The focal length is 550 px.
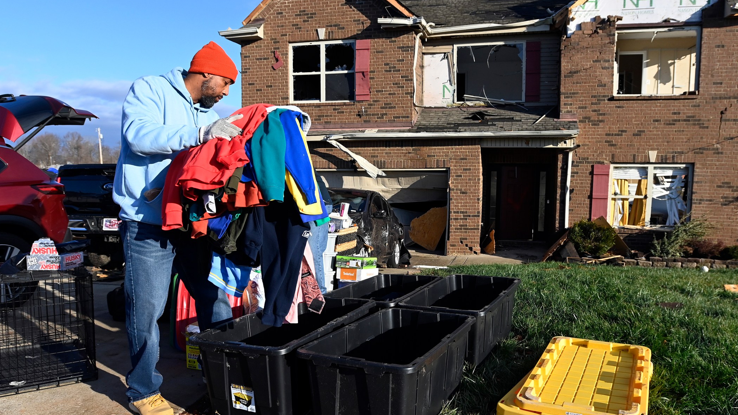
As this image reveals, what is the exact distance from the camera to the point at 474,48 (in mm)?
14618

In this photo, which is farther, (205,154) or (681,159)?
(681,159)

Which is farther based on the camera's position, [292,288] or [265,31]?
[265,31]

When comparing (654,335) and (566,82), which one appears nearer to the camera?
(654,335)

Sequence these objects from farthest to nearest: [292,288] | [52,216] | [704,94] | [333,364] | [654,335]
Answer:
[704,94] → [52,216] → [654,335] → [292,288] → [333,364]

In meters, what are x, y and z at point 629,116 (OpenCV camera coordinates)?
(5.85, -2.05, 12.15)

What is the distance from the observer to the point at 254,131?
3.11 meters

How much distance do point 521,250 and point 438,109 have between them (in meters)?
4.04

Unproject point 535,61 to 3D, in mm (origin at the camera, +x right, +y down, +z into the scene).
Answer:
(3982, -3493, 13015)

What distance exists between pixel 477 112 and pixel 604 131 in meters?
2.92

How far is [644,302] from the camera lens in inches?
210

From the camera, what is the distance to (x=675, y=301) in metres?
5.53

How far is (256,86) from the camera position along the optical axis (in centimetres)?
1384

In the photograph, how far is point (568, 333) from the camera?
431 cm

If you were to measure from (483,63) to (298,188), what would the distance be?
13510 mm

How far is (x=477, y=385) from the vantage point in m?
3.31

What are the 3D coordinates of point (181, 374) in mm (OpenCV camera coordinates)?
(-1352, 1201, 3942)

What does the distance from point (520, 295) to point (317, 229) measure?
2.38 meters

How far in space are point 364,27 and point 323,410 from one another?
11.6 m

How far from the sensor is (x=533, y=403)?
8.89ft

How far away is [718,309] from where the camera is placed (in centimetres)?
514

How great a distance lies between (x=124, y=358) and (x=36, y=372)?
652mm

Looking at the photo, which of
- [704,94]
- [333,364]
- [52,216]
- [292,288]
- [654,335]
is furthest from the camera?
[704,94]
